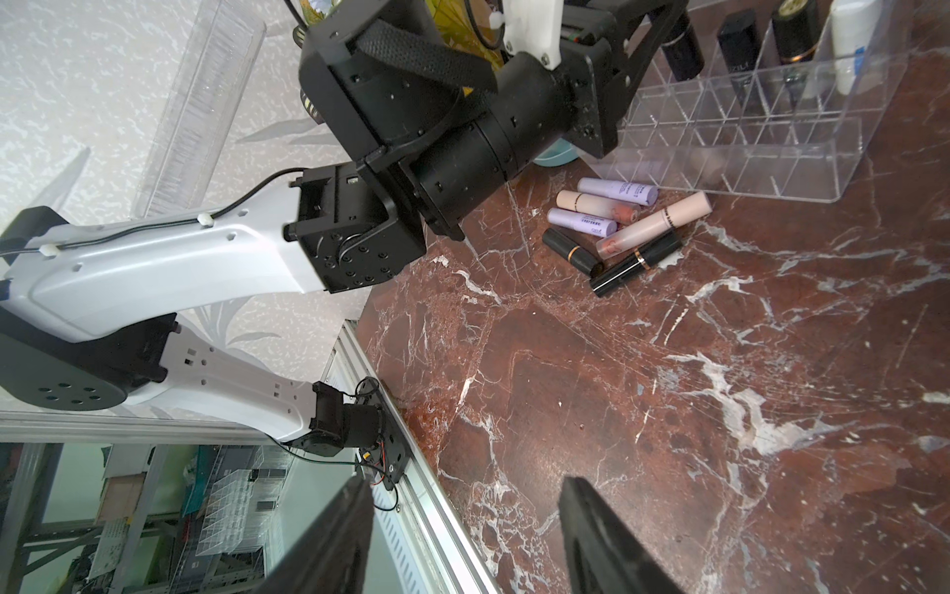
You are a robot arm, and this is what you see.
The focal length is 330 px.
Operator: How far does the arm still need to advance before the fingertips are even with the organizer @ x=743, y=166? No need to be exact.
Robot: 0.22 m
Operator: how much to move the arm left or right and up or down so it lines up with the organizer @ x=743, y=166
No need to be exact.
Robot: right 0.22 m and up 0.06 m
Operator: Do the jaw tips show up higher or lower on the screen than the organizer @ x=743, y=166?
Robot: lower
